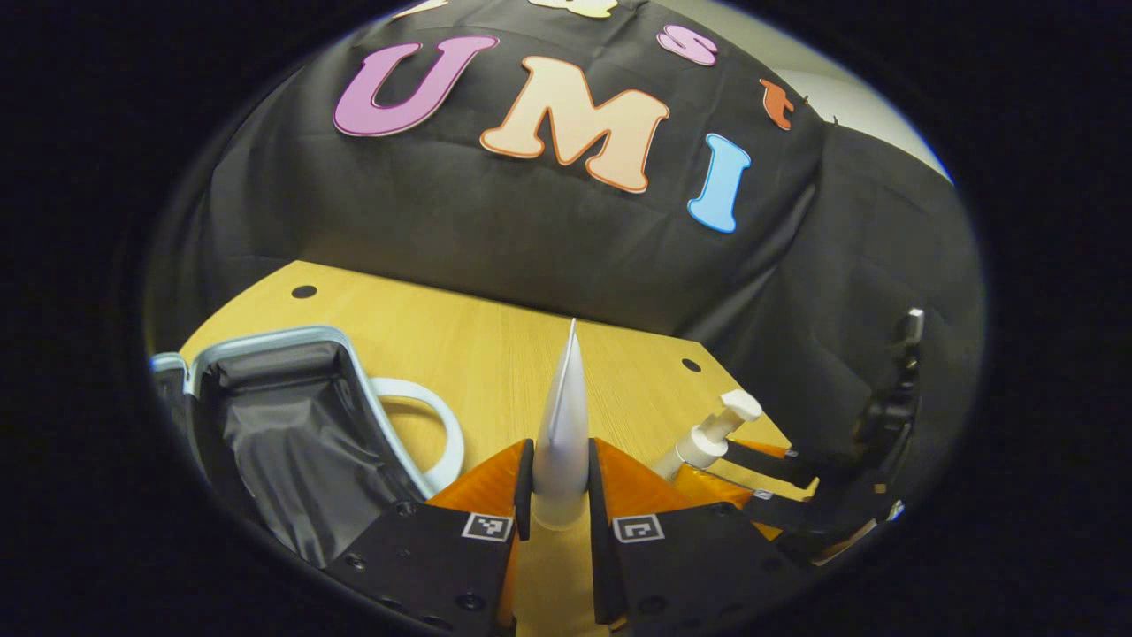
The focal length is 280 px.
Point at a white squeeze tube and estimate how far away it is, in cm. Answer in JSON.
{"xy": [560, 471], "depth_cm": 10.1}
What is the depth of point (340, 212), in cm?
38.3
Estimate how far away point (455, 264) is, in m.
0.506
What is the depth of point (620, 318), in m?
0.645
